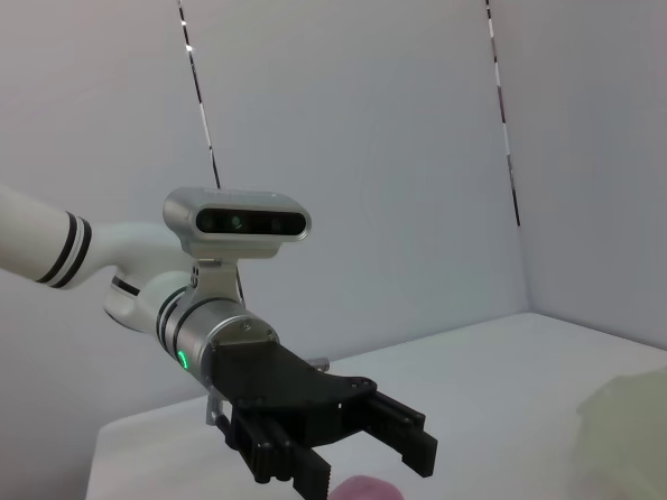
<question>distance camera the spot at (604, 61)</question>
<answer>0.710 m.</answer>
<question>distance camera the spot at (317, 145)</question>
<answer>0.880 m.</answer>
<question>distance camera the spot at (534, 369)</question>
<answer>0.750 m.</answer>
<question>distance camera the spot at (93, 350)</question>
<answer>0.844 m.</answer>
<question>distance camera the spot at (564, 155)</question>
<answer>0.814 m.</answer>
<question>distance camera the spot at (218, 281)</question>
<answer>0.478 m.</answer>
